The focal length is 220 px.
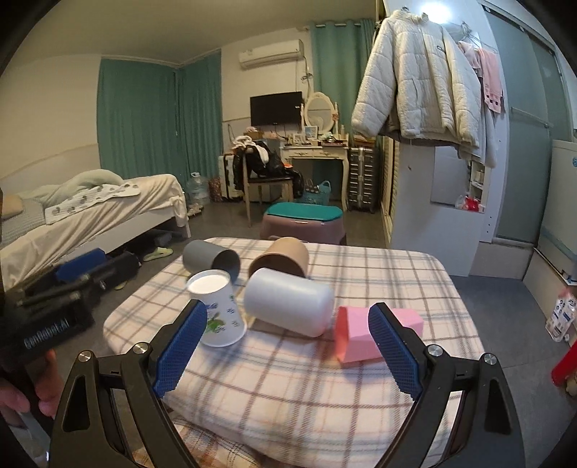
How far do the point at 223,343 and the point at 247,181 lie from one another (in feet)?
5.97

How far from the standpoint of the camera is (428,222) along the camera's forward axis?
1098 millimetres

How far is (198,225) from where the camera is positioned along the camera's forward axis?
217.7 centimetres

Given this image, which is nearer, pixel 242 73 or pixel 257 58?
pixel 257 58

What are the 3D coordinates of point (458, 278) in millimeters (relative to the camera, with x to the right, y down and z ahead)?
(1126, 247, 1144)

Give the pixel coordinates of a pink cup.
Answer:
(359, 335)

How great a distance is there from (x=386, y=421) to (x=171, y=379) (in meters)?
0.20

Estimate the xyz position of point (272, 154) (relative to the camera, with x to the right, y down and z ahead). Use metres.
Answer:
(-0.154, -0.835, 2.009)

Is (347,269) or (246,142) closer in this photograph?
(347,269)

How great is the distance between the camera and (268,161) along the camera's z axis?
1.89 m

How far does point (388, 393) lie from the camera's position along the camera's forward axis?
0.584 ft

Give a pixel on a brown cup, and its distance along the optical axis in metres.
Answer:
(280, 259), 0.316 metres

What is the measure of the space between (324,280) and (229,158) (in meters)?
2.69

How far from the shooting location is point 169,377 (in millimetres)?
64

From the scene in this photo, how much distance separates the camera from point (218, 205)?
9.316 ft

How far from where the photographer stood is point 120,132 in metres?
2.17

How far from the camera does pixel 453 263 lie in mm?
1141

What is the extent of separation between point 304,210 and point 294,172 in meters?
1.10

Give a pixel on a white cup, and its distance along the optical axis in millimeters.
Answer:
[288, 306], 252 millimeters

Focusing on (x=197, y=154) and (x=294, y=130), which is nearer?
(x=294, y=130)

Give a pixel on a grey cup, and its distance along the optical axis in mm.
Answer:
(211, 259), 343 mm
